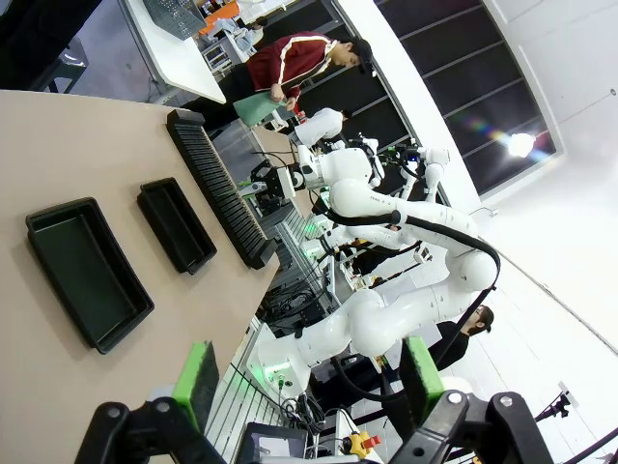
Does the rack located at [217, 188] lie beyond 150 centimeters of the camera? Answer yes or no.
No.
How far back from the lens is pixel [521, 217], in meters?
Around 4.011 meters.
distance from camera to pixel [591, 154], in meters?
Around 3.417 meters.
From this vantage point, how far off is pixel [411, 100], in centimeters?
Around 444.3 centimeters.
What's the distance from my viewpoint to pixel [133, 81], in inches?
Around 102.8 inches.
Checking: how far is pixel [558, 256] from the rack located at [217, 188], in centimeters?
Around 360.2 centimeters.
